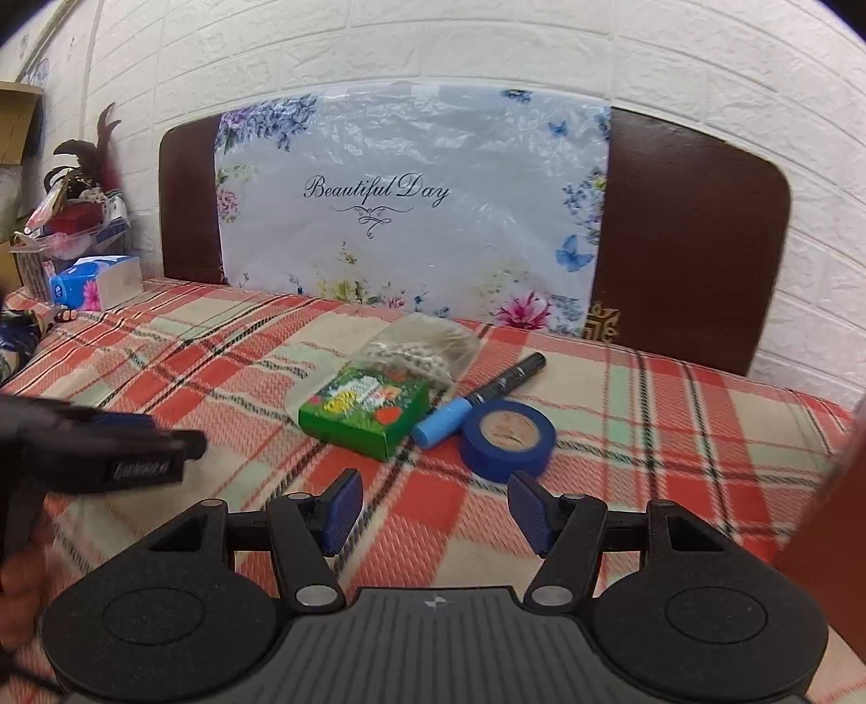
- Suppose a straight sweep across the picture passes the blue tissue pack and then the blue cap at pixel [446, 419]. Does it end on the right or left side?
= right
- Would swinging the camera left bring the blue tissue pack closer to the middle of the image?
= yes
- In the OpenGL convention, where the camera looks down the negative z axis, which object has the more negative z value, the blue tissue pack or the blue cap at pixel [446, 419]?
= the blue tissue pack
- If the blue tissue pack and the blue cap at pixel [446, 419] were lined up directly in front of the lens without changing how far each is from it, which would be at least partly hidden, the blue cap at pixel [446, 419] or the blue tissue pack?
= the blue tissue pack
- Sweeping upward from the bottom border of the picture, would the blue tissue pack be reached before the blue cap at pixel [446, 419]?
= no
